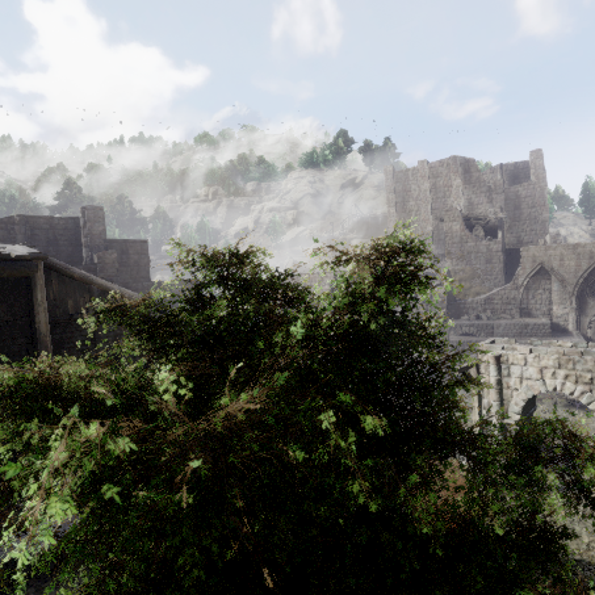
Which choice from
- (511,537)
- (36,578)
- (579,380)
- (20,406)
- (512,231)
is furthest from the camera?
(512,231)

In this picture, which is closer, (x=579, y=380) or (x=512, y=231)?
(x=579, y=380)

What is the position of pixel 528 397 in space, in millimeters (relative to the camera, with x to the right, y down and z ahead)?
(9134, 3871, 15942)

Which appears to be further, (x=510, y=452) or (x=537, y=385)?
(x=537, y=385)

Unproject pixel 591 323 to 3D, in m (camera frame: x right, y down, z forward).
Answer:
(22.83, 1.96, 30.59)

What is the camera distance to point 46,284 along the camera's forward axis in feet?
64.3

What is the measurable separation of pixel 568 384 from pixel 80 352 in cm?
2061

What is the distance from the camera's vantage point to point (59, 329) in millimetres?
19919

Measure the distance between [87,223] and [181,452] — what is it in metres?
36.5

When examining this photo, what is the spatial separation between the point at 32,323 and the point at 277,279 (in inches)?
620

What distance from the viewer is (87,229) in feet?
116

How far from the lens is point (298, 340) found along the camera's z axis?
4.45 m

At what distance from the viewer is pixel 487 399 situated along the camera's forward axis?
17201 millimetres

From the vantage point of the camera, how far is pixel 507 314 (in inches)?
1342

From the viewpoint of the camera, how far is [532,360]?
51.8 feet

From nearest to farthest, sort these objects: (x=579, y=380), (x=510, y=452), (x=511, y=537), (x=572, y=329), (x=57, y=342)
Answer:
(x=510, y=452)
(x=511, y=537)
(x=579, y=380)
(x=57, y=342)
(x=572, y=329)

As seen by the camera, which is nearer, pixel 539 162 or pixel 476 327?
pixel 476 327

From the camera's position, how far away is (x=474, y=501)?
4.08m

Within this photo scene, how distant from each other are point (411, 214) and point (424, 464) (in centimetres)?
5663

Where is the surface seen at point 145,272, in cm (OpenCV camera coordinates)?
(-1576, -285, 4600)

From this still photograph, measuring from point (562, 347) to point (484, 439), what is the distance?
49.3ft

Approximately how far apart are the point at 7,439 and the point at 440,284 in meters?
36.5

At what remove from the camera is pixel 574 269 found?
30773 mm
